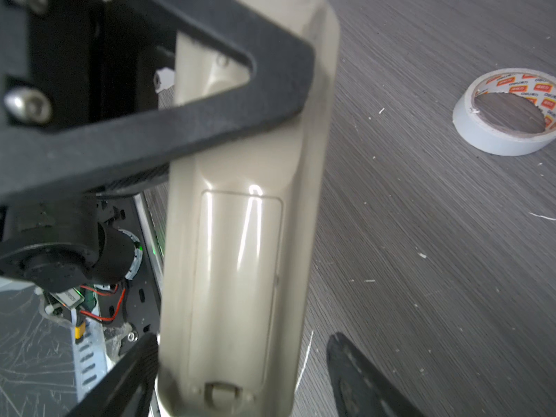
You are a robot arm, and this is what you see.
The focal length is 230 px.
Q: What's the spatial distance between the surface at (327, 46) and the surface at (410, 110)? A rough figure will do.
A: About 12 in, straight-line.
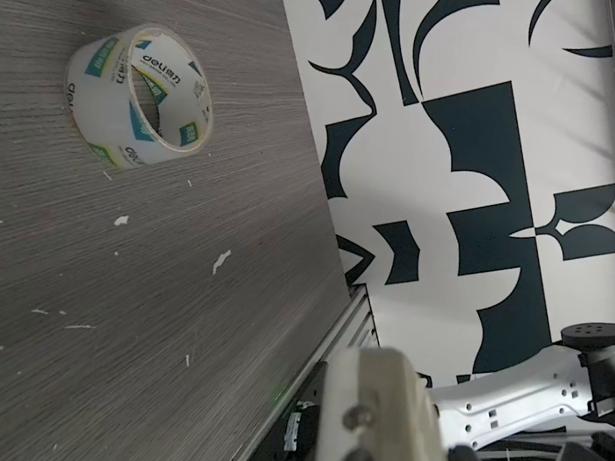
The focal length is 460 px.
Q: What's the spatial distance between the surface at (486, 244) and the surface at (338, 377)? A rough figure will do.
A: About 26 in, straight-line.
